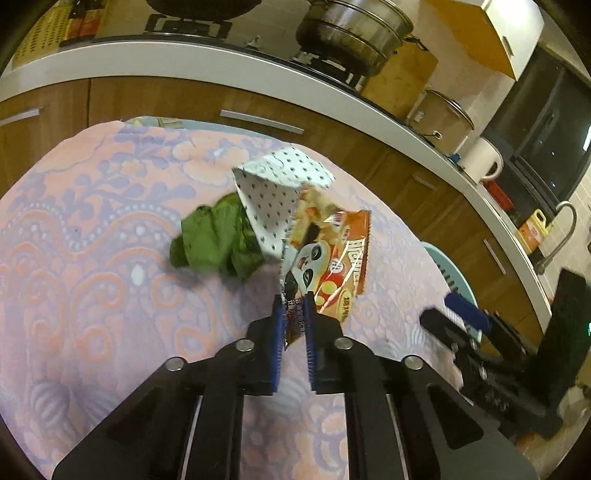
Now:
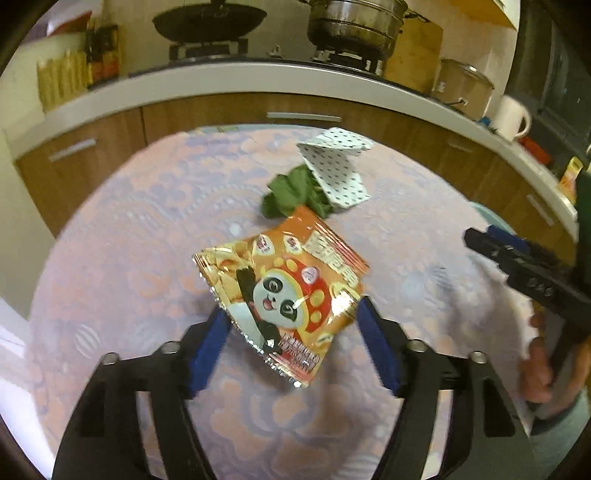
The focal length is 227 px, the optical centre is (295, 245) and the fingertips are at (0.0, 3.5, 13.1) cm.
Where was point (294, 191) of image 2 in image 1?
[215, 235]
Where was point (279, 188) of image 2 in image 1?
[193, 231]
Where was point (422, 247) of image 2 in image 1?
[369, 315]
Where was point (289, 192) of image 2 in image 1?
[207, 236]
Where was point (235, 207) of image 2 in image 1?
[143, 241]
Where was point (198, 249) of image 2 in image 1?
[94, 297]
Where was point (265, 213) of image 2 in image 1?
[173, 261]
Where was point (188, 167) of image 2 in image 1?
[107, 171]
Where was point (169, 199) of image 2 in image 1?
[76, 214]
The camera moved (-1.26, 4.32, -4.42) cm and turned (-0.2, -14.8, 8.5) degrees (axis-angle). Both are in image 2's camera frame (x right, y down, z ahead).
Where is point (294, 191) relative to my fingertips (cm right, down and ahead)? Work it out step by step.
In image 1: (215, 235)
Lens distortion: small
Without the rotation = (215, 235) rotated by (0.2, 14.8, -8.5) degrees = (276, 242)
Parallax in y = 242 - 191 = 51 px
Pixels from centre = 242 - 245 = -3 px
Depth = (focal length × move down - pixels from centre × move ahead) / parallax = (227 × 4.32 - (-3) × (-4.42)) / 51 = (980.64 - 13.26) / 51 = 967.38 / 51 = 19.0 cm
Right of the camera = (x - centre x) × depth / focal length = (294 - 295) × 19.0 / 227 = -0.1 cm
Down from the camera = (y - centre y) × depth / focal length = (191 - 245) × 19.0 / 227 = -4.5 cm
From the fingertips = (right, down, depth) - fingertips = (-0.1, -4.5, 19.0) - (0.0, 3.5, 13.1) = (-0.1, -8.0, 5.9) cm
Would the fingertips close on that exact spot? no
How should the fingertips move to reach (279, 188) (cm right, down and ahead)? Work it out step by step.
In image 1: (193, 231)
Lens distortion: small
Without the rotation = (193, 231) rotated by (0.2, 14.8, -8.5) degrees = (256, 241)
Parallax in y = 241 - 188 = 53 px
Pixels from centre = 241 - 245 = -4 px
Depth = (focal length × move down - pixels from centre × move ahead) / parallax = (227 × 4.32 - (-4) × (-4.42)) / 53 = (980.64 - 17.68) / 53 = 962.96 / 53 = 18.2 cm
Right of the camera = (x - centre x) × depth / focal length = (279 - 295) × 18.2 / 227 = -1.3 cm
Down from the camera = (y - centre y) × depth / focal length = (188 - 245) × 18.2 / 227 = -4.6 cm
From the fingertips = (right, down, depth) - fingertips = (-1.3, -4.6, 18.2) - (0.0, 3.5, 13.1) = (-1.3, -8.1, 5.1) cm
Would the fingertips close on that exact spot? no
